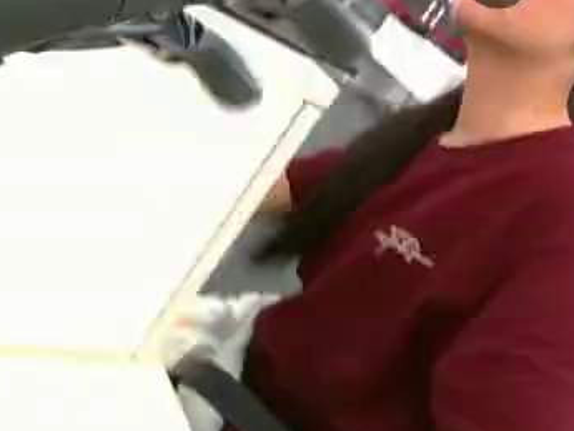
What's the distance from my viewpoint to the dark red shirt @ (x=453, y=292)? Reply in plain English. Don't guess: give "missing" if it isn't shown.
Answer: Around 60.6 cm.
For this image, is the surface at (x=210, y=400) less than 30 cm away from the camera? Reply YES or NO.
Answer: NO.
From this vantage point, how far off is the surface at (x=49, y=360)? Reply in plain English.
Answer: Roughly 49.9 cm.
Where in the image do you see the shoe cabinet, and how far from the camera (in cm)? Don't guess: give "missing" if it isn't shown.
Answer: missing
